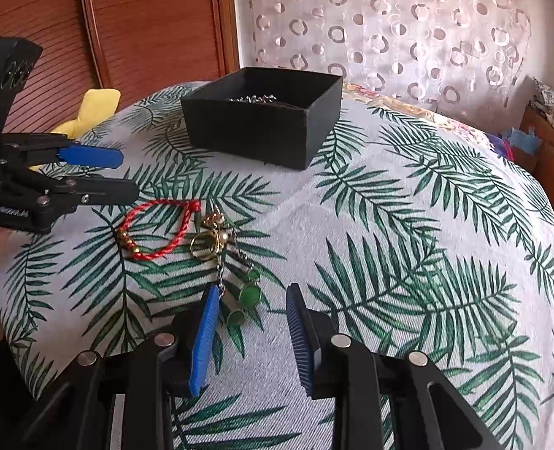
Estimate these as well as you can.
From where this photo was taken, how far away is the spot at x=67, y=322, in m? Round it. 0.12 meters
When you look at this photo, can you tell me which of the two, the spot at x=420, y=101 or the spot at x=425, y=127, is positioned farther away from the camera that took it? the spot at x=420, y=101
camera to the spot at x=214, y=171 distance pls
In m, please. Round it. 0.22 meters
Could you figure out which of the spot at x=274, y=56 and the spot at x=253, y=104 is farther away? the spot at x=274, y=56
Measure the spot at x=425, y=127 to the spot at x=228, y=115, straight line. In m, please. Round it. 0.26 meters
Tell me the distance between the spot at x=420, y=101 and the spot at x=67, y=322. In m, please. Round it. 2.22 meters
